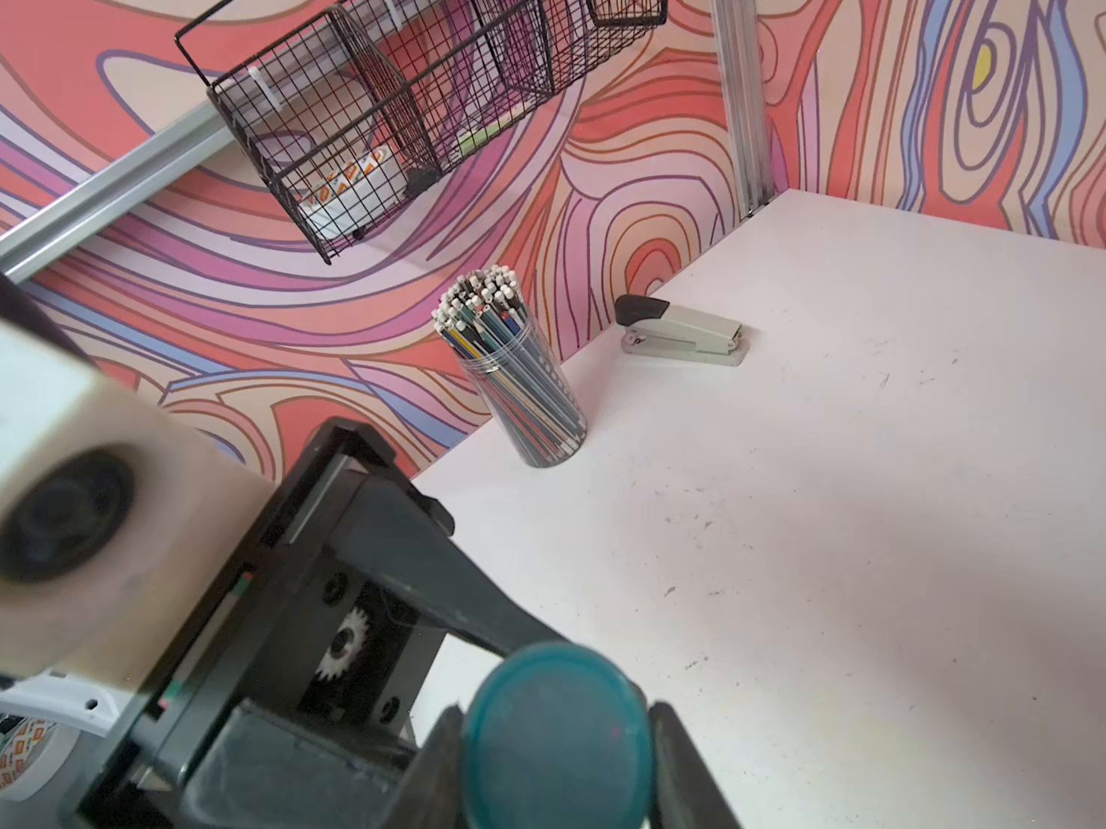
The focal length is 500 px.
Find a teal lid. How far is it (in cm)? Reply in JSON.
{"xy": [558, 759], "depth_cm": 8.1}
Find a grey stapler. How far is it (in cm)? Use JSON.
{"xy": [668, 330], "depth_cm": 54.7}
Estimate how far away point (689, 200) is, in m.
0.71
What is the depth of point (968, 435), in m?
0.38
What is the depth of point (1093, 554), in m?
0.30
